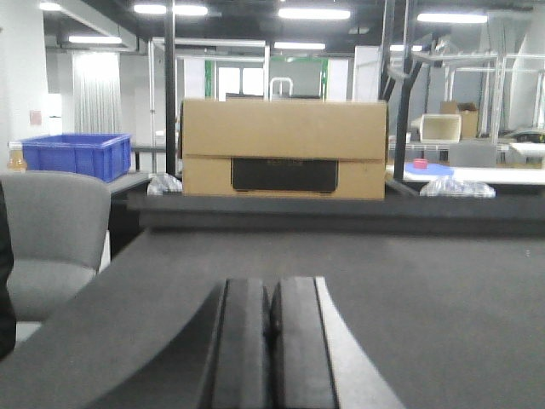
Is the point at x=329, y=281 nearer the camera than the point at x=72, y=204 is? Answer in JSON.
Answer:
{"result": true}
Kindly provide the distance between the grey chair at x=47, y=230 and the point at x=240, y=243. Measure in centimetres. Answer in JSON.
Answer:
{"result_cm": 59.6}
Please report the distance between the lens and the point at x=74, y=191. Measure in centimetres. Answer in JSON.
Answer:
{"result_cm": 110.2}
